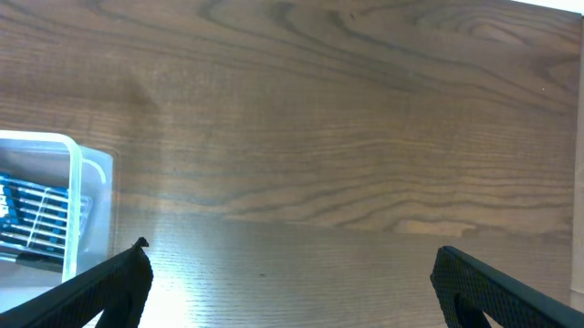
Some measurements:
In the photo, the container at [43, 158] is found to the left of the gripper.
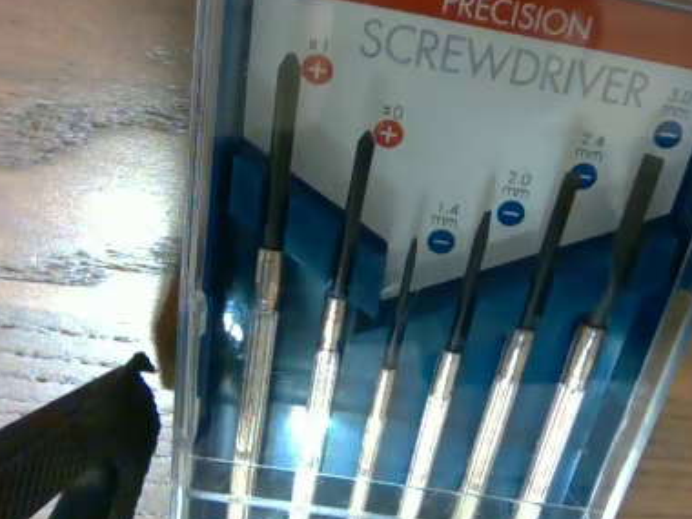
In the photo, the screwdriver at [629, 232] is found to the right of the gripper.
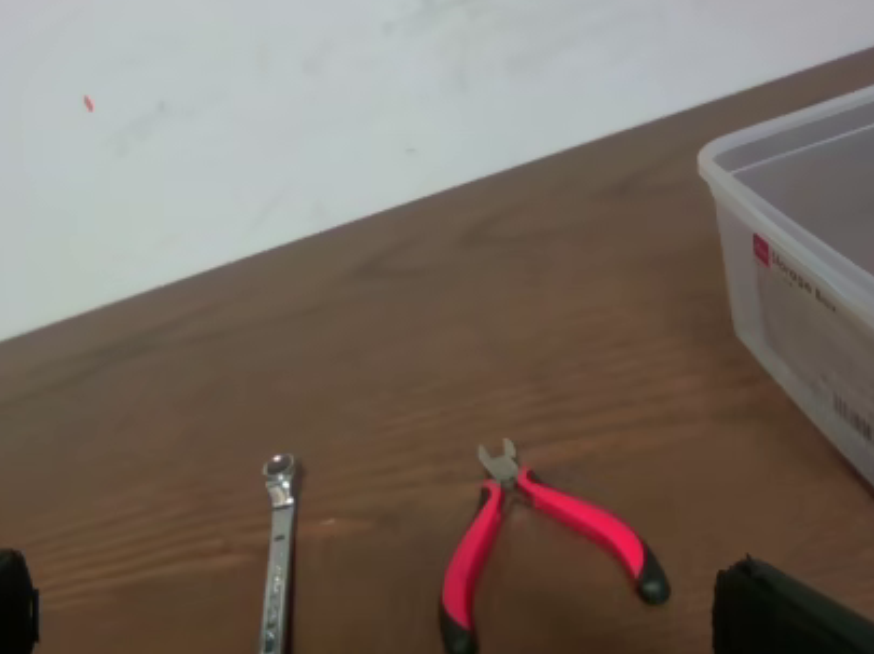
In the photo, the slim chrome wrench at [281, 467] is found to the left of the gripper.
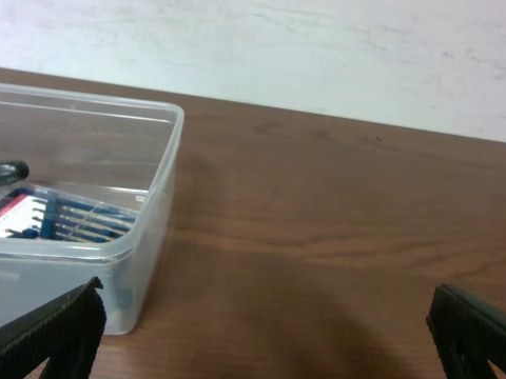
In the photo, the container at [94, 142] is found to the left of the gripper.
